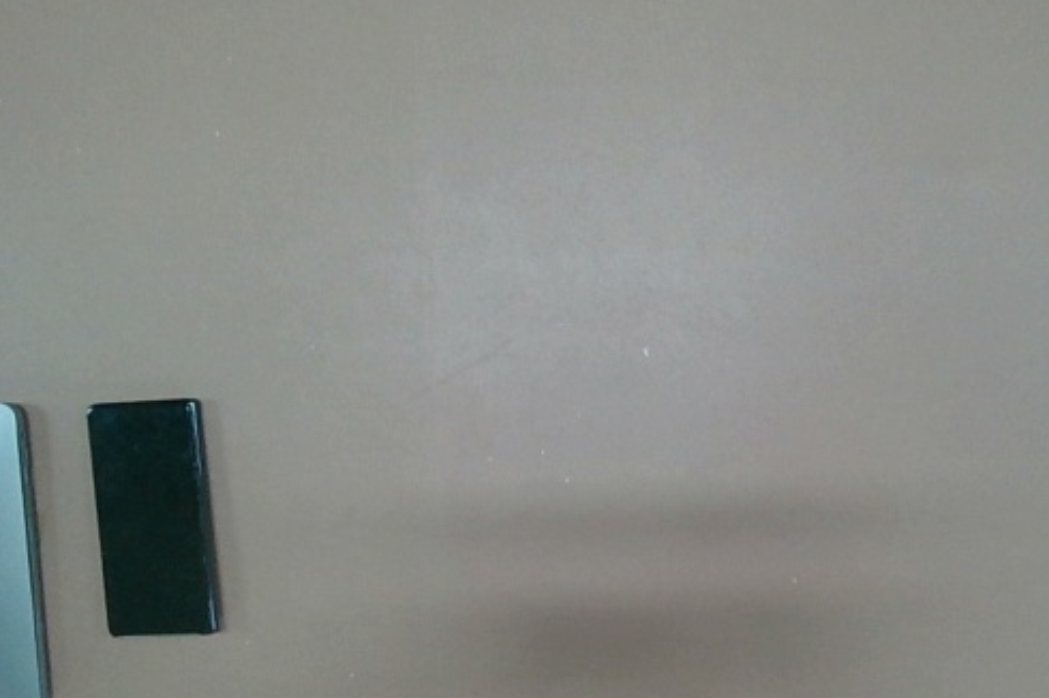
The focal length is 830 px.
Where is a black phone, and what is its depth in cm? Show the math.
Location: (148, 459)
Opposite edges: (143, 401), (166, 631)
Size in the image = sqrt((166 - 143)**2 + (631 - 401)**2) = 231 px
Actual size ~ 15.4 cm
Depth = focal length * actual size / size in the image = 830 * 15.4 / 231 = 55.3 cm
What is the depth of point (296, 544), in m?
0.551
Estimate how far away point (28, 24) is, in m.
0.517
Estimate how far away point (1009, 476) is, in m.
0.547
